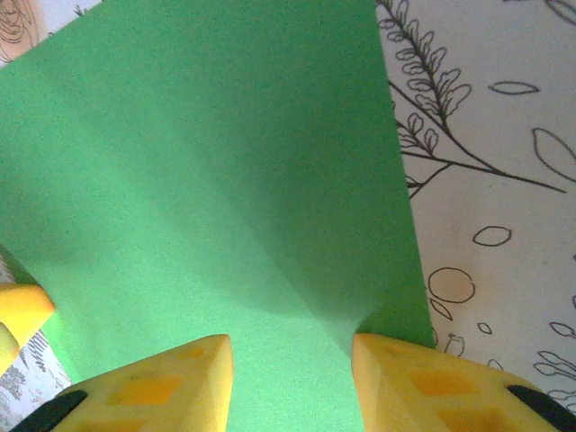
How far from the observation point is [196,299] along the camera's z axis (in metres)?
0.114

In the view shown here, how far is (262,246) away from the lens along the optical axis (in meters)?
0.092

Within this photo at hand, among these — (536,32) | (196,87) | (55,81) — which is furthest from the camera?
(55,81)

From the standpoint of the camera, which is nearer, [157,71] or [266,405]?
[157,71]

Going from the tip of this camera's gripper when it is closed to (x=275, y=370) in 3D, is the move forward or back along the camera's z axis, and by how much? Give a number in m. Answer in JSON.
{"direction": "forward", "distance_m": 0.018}

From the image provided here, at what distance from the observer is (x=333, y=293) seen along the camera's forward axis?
8.8cm

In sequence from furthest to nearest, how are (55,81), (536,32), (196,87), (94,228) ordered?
1. (94,228)
2. (55,81)
3. (196,87)
4. (536,32)

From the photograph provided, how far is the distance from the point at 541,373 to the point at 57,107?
0.144m

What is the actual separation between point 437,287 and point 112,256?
0.109 metres

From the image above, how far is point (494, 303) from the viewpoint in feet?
0.230

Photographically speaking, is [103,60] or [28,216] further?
[28,216]

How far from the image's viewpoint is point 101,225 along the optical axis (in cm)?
12.1

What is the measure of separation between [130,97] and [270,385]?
0.097m

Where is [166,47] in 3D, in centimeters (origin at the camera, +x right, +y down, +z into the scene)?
(-2.8, -3.9, 8.0)

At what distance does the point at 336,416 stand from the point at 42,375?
207mm

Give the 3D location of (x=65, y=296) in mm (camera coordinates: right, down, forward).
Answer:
(-102, 37, 158)

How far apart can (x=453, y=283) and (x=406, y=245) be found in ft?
0.041

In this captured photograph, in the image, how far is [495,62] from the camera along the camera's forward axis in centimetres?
5.4

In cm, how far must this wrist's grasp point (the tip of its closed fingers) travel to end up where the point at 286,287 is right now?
1.7

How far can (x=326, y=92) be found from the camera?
0.223 ft

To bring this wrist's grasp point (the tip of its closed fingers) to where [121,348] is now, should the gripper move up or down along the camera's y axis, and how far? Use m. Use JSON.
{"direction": "down", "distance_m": 0.023}

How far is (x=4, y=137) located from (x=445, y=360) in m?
0.157

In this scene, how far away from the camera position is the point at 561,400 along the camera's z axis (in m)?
0.072

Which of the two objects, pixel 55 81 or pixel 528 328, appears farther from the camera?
pixel 55 81

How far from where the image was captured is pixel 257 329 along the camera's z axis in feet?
0.350

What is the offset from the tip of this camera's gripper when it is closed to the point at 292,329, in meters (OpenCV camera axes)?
(-0.001, -0.003, 0.007)

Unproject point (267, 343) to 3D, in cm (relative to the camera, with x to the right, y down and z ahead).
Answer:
(-0.7, 3.9, 10.7)
